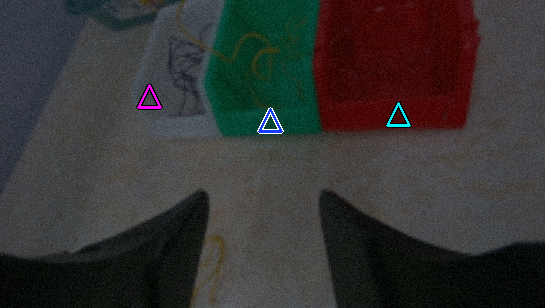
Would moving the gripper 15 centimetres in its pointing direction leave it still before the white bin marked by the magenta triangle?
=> Yes.
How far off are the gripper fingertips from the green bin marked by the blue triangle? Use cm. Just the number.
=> 15.6
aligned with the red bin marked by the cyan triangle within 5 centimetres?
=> No.
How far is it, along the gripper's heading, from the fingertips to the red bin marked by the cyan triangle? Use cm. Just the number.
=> 10.2
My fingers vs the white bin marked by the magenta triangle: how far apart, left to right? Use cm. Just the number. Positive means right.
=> -15.8
